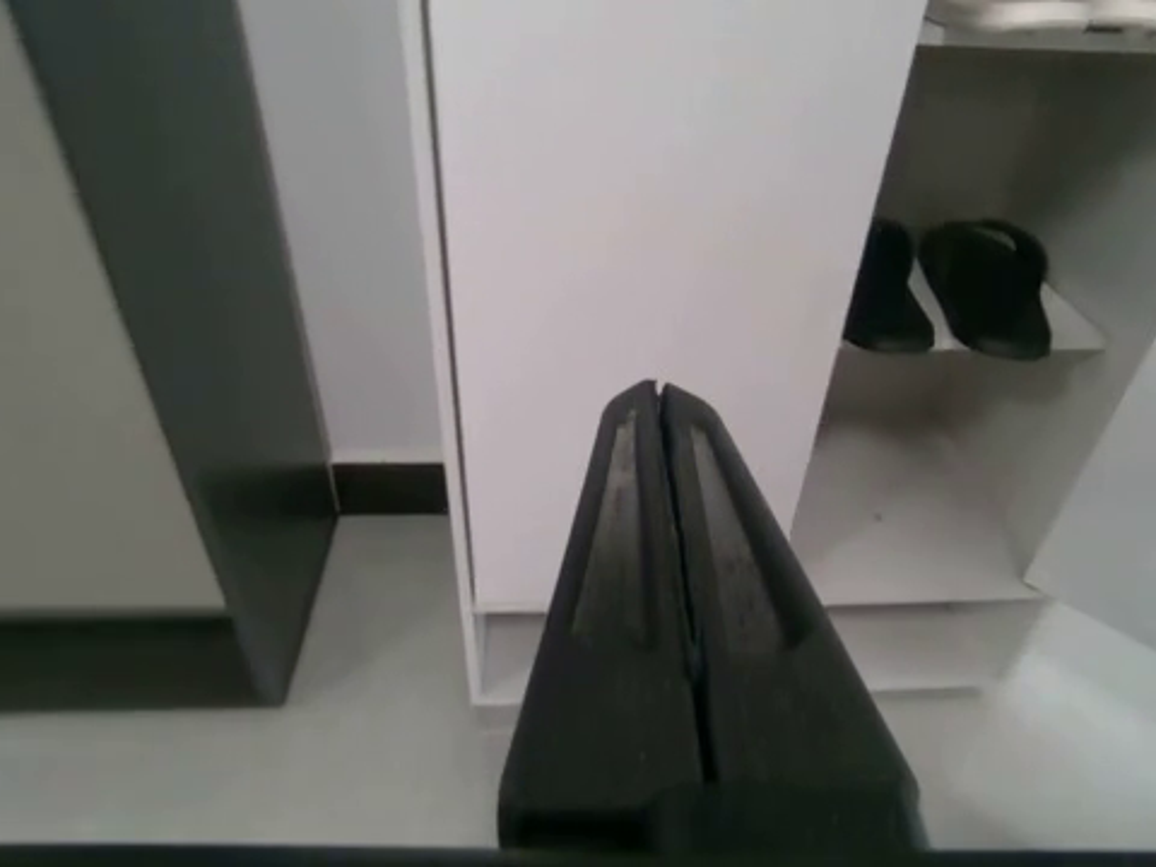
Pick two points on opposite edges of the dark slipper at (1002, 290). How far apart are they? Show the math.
True size ≈ 8.4 cm
Edge pixels: (935, 294), (1040, 288)
Size in the image = √((1040 − 935)² + (294 − 288)²) = 105 px
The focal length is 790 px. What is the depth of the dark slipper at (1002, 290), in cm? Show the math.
Depth = focal length × true size ÷ size in the image = 790 × 8.4 ÷ 105 = 63.2 cm
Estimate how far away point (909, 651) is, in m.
0.783
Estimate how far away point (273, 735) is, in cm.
75.1
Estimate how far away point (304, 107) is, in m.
0.708
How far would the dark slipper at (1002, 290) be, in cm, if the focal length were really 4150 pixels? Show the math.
Depth = focal length × true size ÷ size in the image = 4150 × 8.4 ÷ 105 = 332.0 cm
